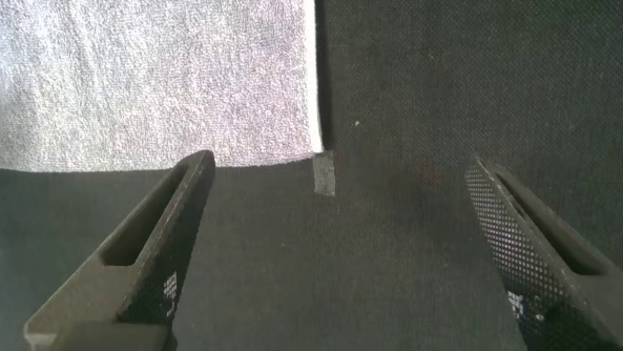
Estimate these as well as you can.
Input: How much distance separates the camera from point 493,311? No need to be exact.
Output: 9 inches.
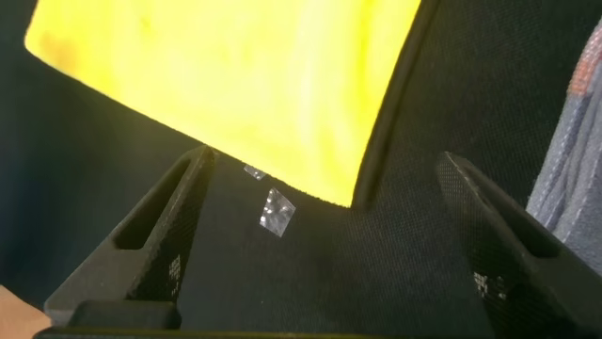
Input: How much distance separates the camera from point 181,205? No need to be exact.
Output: 4 inches.
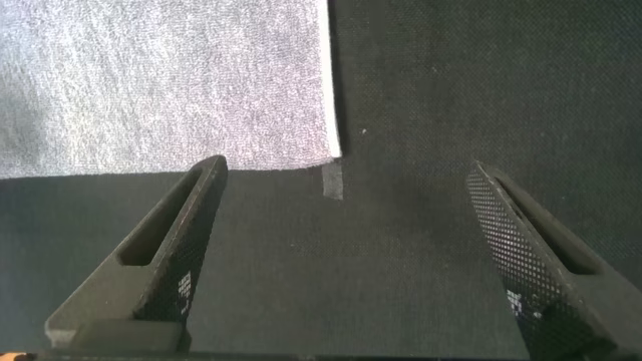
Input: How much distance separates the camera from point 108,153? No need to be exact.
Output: 10 inches.
